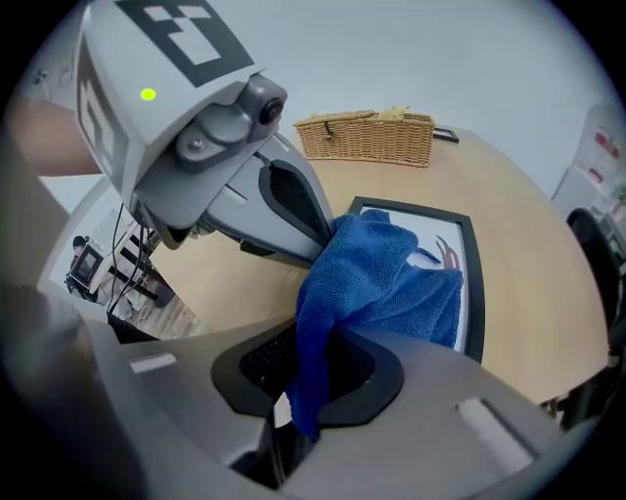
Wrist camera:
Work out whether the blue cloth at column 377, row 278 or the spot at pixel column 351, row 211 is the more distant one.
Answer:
the spot at pixel column 351, row 211
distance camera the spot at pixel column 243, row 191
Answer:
~0.071 meters
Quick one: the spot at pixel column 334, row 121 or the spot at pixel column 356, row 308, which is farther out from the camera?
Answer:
the spot at pixel column 334, row 121
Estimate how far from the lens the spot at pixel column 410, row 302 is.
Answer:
~0.097 meters
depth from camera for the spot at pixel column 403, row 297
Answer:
~0.099 meters
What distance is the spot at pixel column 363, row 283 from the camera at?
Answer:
~0.095 meters
